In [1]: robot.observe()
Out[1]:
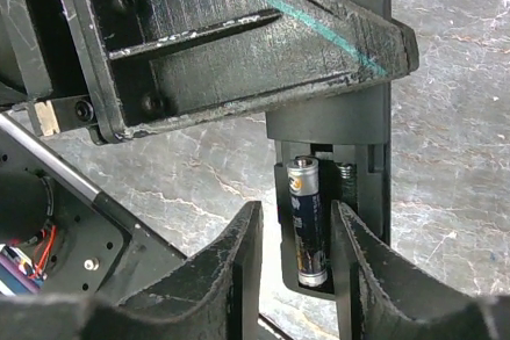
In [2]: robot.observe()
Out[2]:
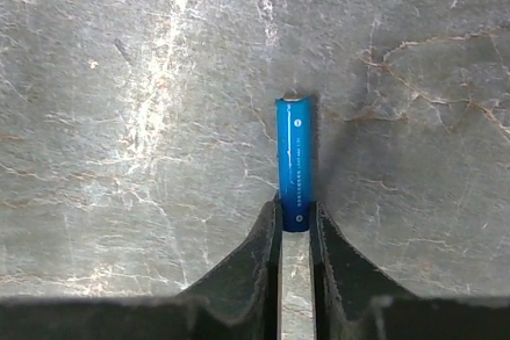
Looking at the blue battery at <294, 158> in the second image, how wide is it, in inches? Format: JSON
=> {"estimate_in": 0.4}
